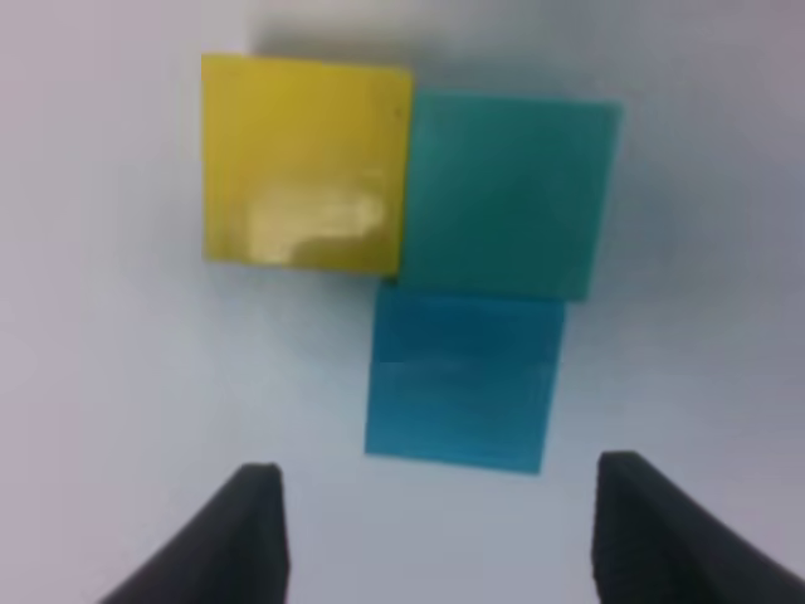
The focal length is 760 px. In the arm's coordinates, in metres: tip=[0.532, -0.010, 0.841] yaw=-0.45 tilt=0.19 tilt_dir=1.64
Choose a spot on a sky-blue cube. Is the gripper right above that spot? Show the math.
Sky-blue cube: at (463, 379)
Spot straight below the gripper: (429, 399)
Error right in the image ≈ 0.006 m
Error up in the image ≈ 0.005 m
Image right, in the arm's axes = (cos(yaw), sin(yaw)) = (cos(-0.45), sin(-0.45)) = (0.900, -0.435)
Image up, in the arm's axes = (-sin(yaw), cos(yaw)) = (0.435, 0.900)
Move = error right × image right + error up × image up = 0.006 × (0.900, -0.435) + 0.005 × (0.435, 0.900) = (0.008, 0.002) m
Goal = tip + move = (0.532, -0.010) + (0.008, 0.002) = (0.540, -0.008) m
Length of the move = √(0.008² + 0.002²) = 0.008 m
Lined up (within 0.02 m)? 0.008 < 0.02, so yes
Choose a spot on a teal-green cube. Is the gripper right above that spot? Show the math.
Teal-green cube: at (507, 195)
Spot straight below the gripper: (429, 399)
Error right in the image ≈ 0.014 m
Error up in the image ≈ 0.043 m
Image right, in the arm's axes = (cos(yaw), sin(yaw)) = (cos(-0.45), sin(-0.45)) = (0.900, -0.435)
Image up, in the arm's axes = (-sin(yaw), cos(yaw)) = (0.435, 0.900)
Move = error right × image right + error up × image up = 0.014 × (0.900, -0.435) + 0.043 × (0.435, 0.900) = (0.031, 0.033) m
Goal = tip + move = (0.532, -0.010) + (0.031, 0.033) = (0.563, 0.023) m
Length of the move = √(0.031² + 0.033²) = 0.045 m
Lined up (within 0.02 m)? 0.045 ≥ 0.02, so no
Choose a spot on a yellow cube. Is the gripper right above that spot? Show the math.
Yellow cube: at (306, 164)
Spot straight below the gripper: (429, 399)
Error right in the image ≈ -0.026 m
Error up in the image ≈ 0.049 m
Image right, in the arm's axes = (cos(yaw), sin(yaw)) = (cos(-0.45), sin(-0.45)) = (0.900, -0.435)
Image up, in the arm's axes = (-sin(yaw), cos(yaw)) = (0.435, 0.900)
Move = error right × image right + error up × image up = -0.026 × (0.900, -0.435) + 0.049 × (0.435, 0.900) = (-0.002, 0.055) m
Goal = tip + move = (0.532, -0.010) + (-0.002, 0.055) = (0.530, 0.045) m
Length of the move = √((-0.002)² + 0.055²) = 0.055 m
Lined up (within 0.02 m)? 0.055 ≥ 0.02, so no
